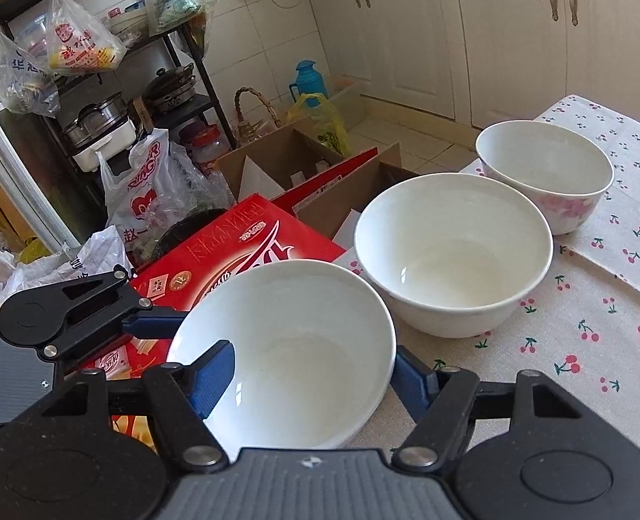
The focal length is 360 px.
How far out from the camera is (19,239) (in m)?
0.919

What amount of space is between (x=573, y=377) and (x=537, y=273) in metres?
0.068

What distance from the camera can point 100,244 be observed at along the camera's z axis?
61.6cm

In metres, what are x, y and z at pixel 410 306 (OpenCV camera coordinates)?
(0.039, 0.020, 0.156)

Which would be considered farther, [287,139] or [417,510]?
[287,139]

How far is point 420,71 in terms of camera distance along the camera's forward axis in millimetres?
1259

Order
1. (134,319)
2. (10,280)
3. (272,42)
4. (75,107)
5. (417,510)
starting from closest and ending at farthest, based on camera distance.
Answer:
(417,510), (134,319), (10,280), (75,107), (272,42)

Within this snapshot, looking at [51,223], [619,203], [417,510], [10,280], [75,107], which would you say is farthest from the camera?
[75,107]

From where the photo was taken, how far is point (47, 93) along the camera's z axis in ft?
2.580

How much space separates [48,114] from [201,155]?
60.9 cm

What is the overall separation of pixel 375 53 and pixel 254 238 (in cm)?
125.0

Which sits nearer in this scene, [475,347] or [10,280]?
[475,347]

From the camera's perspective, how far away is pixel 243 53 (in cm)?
143.8

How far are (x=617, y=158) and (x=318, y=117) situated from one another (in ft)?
3.539

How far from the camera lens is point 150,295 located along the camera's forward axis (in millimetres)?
525

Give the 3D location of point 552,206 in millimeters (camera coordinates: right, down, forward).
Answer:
(147, -34, 196)

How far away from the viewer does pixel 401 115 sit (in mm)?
1497

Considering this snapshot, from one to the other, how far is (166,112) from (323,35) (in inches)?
34.50

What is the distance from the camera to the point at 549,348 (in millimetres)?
179

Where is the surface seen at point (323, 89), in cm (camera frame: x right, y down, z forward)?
(2.0, -76.3, 151.0)

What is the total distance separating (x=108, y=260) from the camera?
635 millimetres

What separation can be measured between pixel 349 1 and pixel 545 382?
1.645 meters

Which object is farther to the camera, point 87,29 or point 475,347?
point 87,29
